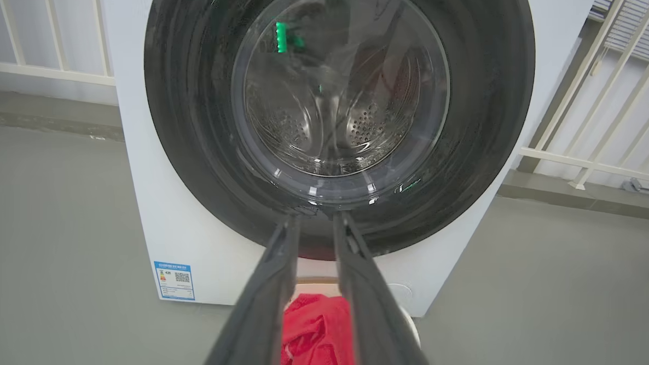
<question>Pick the farther one: pixel (x=136, y=317) or the perforated steel drum at (x=297, y=130).</question>
<answer>pixel (x=136, y=317)</answer>
<question>Pick the farther one: pixel (x=385, y=192) or pixel (x=77, y=147).</question>
<answer>pixel (x=77, y=147)</answer>
<question>Pick the farther one: pixel (x=65, y=297) or pixel (x=308, y=19).</question>
<answer>pixel (x=65, y=297)</answer>
<question>Pick the farther one: pixel (x=375, y=222) or pixel (x=134, y=273).</question>
<answer>pixel (x=134, y=273)</answer>
<question>How far off is the perforated steel drum at (x=297, y=130) from pixel (x=308, y=19) in centimetres? Digits only.</question>
<answer>14.6</answer>
<question>Pixel (x=134, y=273) and pixel (x=375, y=222): distance in centimetres? Digits only.</question>
<answer>53.1</answer>
<question>Any idea how far pixel (x=77, y=147) is from pixel (x=65, y=297) in centimetres? Digits only.</question>
<answer>66.1</answer>
